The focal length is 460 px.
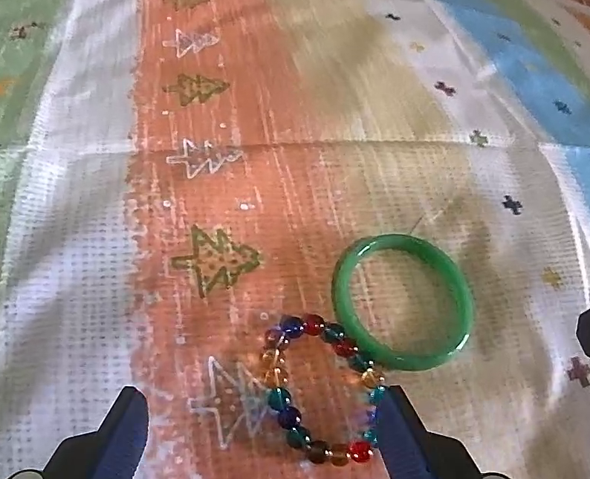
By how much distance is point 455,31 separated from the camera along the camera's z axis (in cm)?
40.9

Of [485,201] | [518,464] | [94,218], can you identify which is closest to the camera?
[518,464]

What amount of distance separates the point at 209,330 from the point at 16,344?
0.087 m

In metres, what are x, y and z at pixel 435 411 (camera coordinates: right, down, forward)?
(0.065, 0.076, 0.190)

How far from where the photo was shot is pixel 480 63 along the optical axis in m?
0.380

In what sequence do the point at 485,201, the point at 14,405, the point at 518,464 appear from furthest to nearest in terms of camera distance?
the point at 485,201 → the point at 518,464 → the point at 14,405

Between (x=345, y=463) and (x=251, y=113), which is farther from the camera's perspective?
(x=251, y=113)

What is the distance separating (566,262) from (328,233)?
15.9 centimetres

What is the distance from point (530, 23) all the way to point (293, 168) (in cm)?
46.8

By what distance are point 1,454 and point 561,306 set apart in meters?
0.296

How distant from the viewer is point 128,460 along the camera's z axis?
0.312ft

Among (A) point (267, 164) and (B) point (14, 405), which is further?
(A) point (267, 164)

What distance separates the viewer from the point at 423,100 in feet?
1.046

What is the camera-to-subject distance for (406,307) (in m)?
0.220

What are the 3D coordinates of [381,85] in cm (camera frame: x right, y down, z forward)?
(6.4, -11.4, 32.0)

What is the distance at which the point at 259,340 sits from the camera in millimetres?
195

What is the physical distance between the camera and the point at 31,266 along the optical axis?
191 mm

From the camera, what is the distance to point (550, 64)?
0.431 meters

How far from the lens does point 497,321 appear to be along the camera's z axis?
224 mm

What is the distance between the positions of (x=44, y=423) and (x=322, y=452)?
0.113 m

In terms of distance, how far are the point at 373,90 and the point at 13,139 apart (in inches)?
9.54

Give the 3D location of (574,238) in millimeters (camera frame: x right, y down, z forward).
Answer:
(191, -5, 270)

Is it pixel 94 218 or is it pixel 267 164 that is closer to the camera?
pixel 94 218
